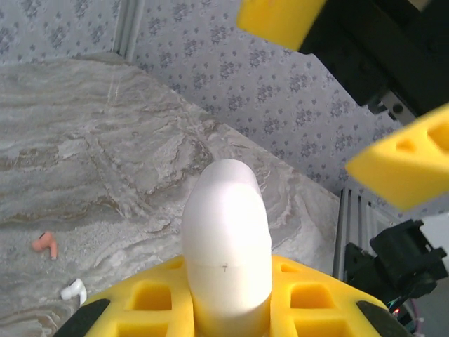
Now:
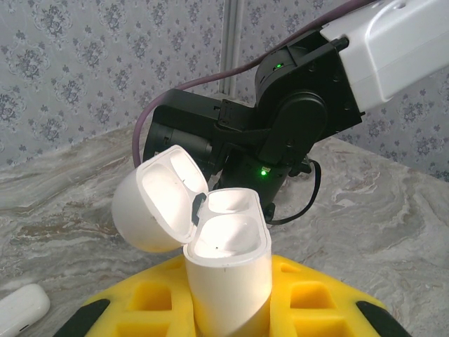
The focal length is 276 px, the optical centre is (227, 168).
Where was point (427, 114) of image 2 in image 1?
[314, 122]
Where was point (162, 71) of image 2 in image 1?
[33, 5]
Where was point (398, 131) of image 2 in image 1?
[288, 132]
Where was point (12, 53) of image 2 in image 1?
out of view
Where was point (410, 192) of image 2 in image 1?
[292, 192]
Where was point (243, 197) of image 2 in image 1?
moved
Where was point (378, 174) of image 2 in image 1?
[268, 172]
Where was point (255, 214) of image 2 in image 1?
moved
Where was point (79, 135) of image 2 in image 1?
out of view
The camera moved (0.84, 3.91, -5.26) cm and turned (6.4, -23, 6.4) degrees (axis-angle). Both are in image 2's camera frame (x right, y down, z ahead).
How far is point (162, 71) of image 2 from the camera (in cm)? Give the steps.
Match in image 1: (33, 5)
Lens distortion: small
Corrected for the turn = (33, 5) rotated by (-6.4, 23, -6.4) degrees = (162, 79)
Parallax in y = 79 − 71 = 8 px, too small to triangulate
Estimated depth ≈ 71.1 cm
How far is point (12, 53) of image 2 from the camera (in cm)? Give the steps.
Match in image 1: out of view, so can't triangulate
Estimated depth ≈ 45.5 cm
